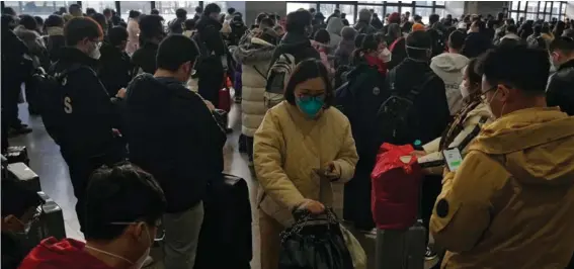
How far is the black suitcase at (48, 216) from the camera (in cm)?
207.2
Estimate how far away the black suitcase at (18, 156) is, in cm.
250.4
